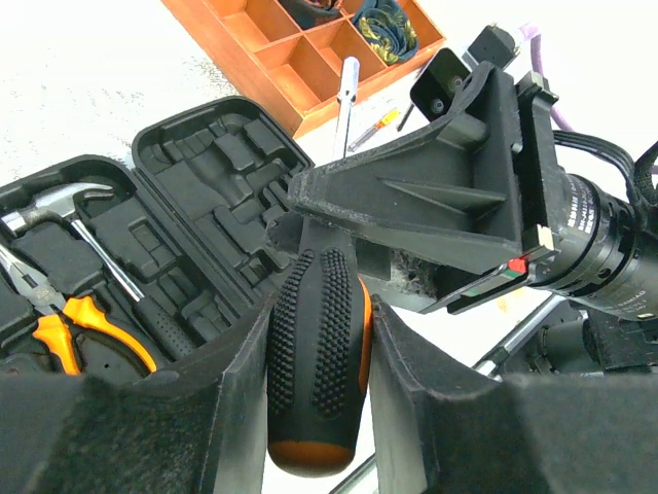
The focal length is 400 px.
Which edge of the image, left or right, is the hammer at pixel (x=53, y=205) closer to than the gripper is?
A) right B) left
B
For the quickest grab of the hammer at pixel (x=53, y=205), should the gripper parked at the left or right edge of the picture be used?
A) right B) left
B
